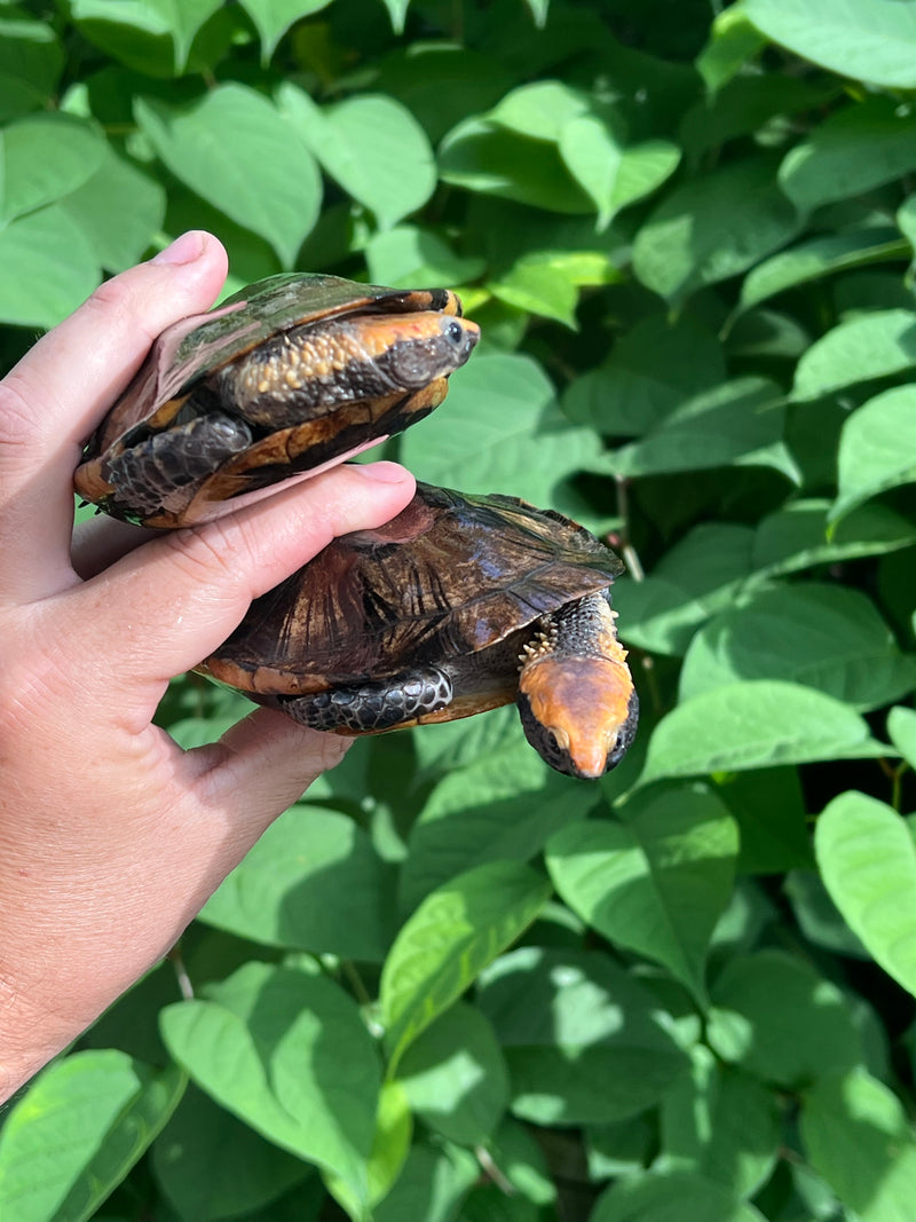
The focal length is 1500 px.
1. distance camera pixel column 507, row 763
approx. 71.4 centimetres
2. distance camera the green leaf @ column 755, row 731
approx. 62.7 centimetres
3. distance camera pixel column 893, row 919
approx. 58.2 centimetres
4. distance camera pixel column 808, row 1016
approx. 68.7 centimetres
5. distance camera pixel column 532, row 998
approx. 73.8 centimetres
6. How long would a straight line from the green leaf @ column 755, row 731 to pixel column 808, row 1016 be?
approx. 15.2 centimetres
